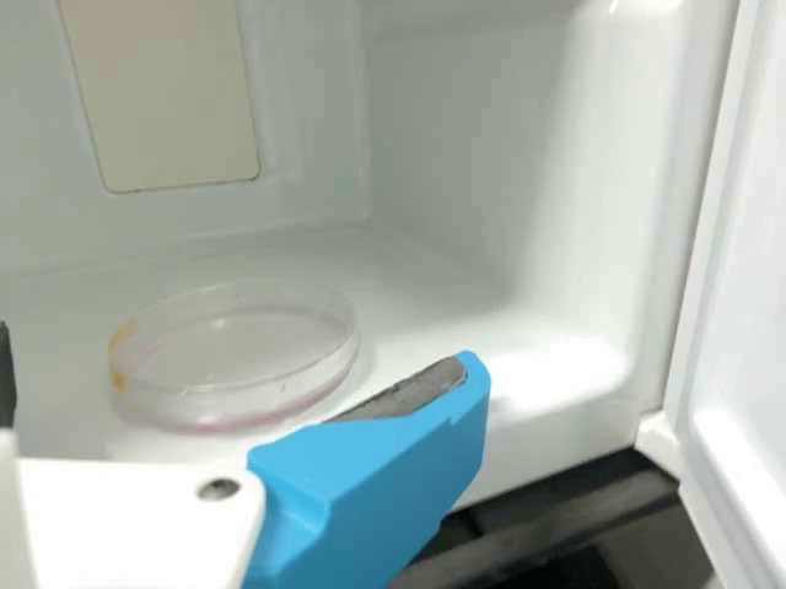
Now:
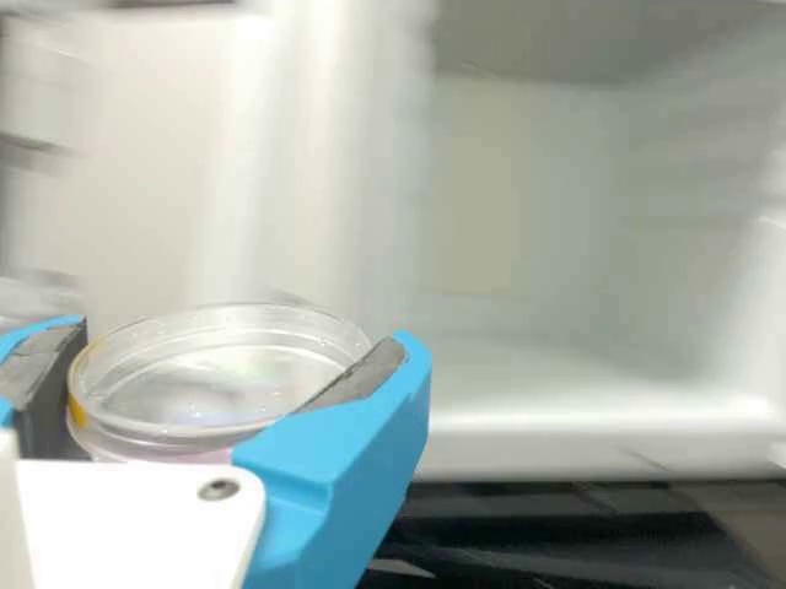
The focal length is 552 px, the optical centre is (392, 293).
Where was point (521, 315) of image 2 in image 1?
[288, 212]
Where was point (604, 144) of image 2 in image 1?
out of view
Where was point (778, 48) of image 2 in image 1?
out of view
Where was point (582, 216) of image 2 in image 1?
[353, 43]
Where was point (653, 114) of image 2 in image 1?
out of view
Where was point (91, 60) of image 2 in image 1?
out of view
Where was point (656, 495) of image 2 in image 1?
[447, 565]
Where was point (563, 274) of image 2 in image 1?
[338, 141]
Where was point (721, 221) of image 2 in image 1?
[541, 26]
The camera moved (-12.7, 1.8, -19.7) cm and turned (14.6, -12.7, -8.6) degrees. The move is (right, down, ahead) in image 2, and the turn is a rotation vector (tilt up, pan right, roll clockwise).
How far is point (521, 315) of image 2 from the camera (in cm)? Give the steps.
Same point in image 1: (288, 212)
Lens distortion: small
Without the rotation = (288, 212) rotated by (-14.6, 12.7, 8.6) degrees = (414, 348)
Shift in x = 414 − 521 = -107 px
Pixels from centre = 414 − 392 = 22 px
Depth = (focal length × move right − pixels from centre × move ahead) / shift = (552 × (-12.7) − 22 × (-19.7)) / (-107) = (-7010.4 − (-433.4)) / (-107) = -6577 / (-107) = 61.5 cm
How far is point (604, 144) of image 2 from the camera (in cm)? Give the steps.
Same point in image 1: out of view, so can't triangulate
Depth by eye ≈ 58.6 cm
